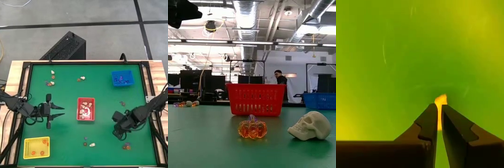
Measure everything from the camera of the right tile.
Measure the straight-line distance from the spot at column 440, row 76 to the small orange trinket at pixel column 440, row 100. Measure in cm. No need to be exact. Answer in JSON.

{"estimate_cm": 2}

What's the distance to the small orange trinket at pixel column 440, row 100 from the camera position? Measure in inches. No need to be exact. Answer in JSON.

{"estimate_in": 6}

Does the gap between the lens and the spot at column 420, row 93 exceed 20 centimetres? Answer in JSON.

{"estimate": false}

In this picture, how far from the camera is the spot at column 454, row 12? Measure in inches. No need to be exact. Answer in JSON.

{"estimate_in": 5}

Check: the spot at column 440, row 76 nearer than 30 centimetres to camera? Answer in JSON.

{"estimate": true}

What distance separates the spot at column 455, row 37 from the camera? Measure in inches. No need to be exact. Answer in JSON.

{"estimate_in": 5}

